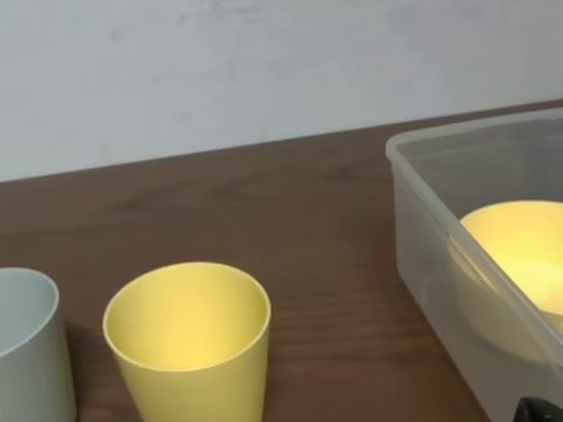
How far off is point (198, 228) from whoever took this picture? Report lengths in m. Round it.
Approx. 0.47 meters.

Tell me the distance from the viewpoint to point (263, 172). Report lengths in m. Round it.
Approx. 0.55 meters.

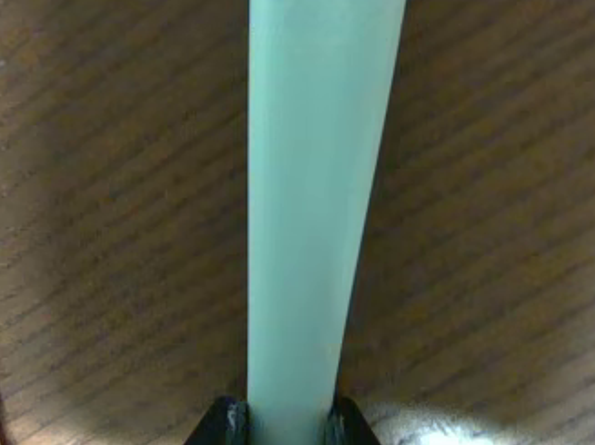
How far off is point (246, 113) from whoever took this picture? Report lengths in m. Round it.
Approx. 0.09 meters.

Tell me the distance from the viewpoint to point (435, 51). Report lengths in m. Round it.
Approx. 0.09 meters.

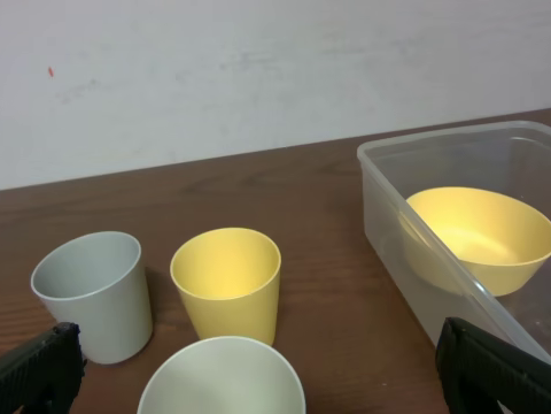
How far off is point (17, 66) from whoever took this picture? Report lengths in m. Round it.
Approx. 0.47 meters.

Tell me the distance from the viewpoint to point (408, 168). Report lengths in m. Round it.
Approx. 0.38 meters.

